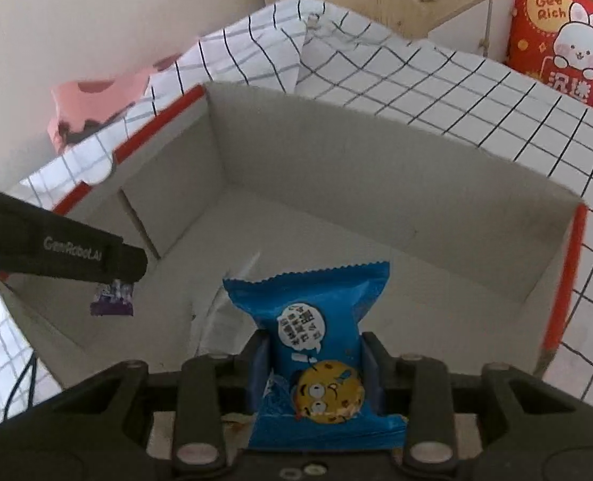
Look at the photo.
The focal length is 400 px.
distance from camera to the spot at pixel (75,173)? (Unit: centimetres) 35.4
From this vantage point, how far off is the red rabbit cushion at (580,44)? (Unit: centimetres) 55.2
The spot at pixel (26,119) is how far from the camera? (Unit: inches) 16.4
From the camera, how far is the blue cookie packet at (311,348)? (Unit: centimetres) 11.8
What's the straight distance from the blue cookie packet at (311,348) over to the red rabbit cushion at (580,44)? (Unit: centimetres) 80.6
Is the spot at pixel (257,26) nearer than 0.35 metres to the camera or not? No
